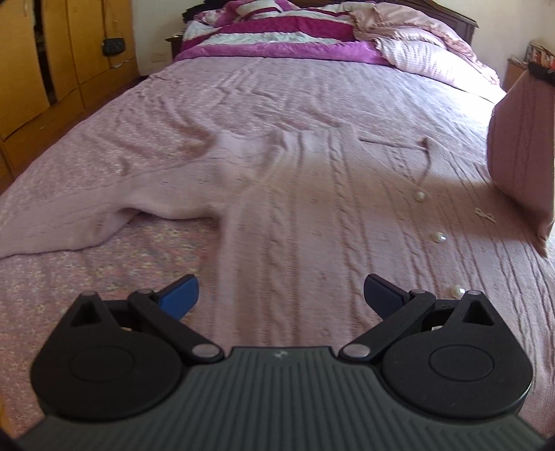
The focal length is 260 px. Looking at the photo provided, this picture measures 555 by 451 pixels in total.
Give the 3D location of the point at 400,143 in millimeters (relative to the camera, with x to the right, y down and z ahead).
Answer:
(202, -117, 395)

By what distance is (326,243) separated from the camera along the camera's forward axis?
0.239 metres

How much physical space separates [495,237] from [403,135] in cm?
25.9

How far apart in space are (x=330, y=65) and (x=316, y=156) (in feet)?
2.564

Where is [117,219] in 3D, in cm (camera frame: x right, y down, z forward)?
(-17.8, 0.8, 24.1)

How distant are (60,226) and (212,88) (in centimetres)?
55.2

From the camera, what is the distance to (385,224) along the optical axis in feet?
0.848

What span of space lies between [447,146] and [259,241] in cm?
42.7

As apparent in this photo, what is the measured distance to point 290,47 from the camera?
3.329 feet

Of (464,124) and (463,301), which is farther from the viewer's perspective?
(464,124)

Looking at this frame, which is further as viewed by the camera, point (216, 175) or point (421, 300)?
point (216, 175)

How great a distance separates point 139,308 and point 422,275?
0.232 metres

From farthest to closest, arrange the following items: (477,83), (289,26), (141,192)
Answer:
(289,26)
(477,83)
(141,192)

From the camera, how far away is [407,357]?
0.174ft

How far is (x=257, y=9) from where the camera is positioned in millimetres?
1315

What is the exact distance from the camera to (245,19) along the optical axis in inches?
54.86

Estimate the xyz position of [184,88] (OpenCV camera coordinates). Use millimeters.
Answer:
(-282, -358, 649)

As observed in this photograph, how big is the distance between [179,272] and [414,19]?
5.186 ft

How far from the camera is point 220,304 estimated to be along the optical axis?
0.621 feet

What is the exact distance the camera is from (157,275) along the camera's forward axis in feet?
0.683

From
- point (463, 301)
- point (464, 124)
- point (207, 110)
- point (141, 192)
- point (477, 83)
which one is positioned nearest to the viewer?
point (463, 301)

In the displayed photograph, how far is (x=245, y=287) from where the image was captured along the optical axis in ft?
0.668

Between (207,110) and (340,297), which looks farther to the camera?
(207,110)
